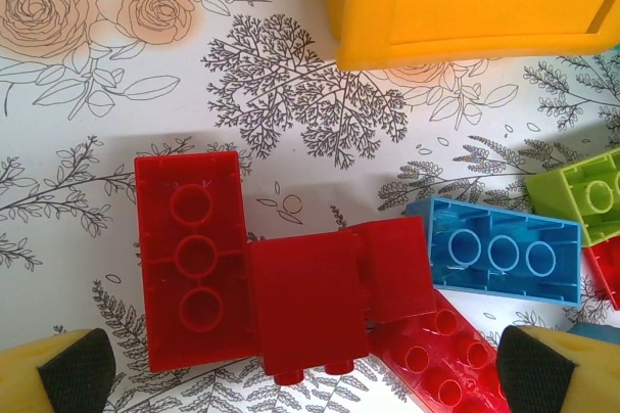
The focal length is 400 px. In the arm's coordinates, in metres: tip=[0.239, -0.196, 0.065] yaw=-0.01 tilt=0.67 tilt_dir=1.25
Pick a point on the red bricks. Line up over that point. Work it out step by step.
Red bricks: pixel (303, 304)
Where the gripper would land: (286, 334)
Gap right in the picture ≈ 0.005 m
Gap up in the picture ≈ 0.008 m
Picture right, in the arm's axes = (cos(yaw), sin(yaw)) = (cos(-0.01), sin(-0.01)) = (1.000, -0.010)
Picture up, in the arm's axes = (-sin(yaw), cos(yaw)) = (0.010, 1.000)
Move = gap right * picture right + gap up * picture up = 0.005 * (1.000, -0.010) + 0.008 * (0.010, 1.000) = (0.005, 0.008) m
Target = tip + move = (0.239, -0.196) + (0.005, 0.008) = (0.244, -0.188) m
Length of the move = sqrt(0.005^2 + 0.008^2) = 0.009 m
Lined up before the move (within 0.02 m)? 0.009 < 0.02, so yes
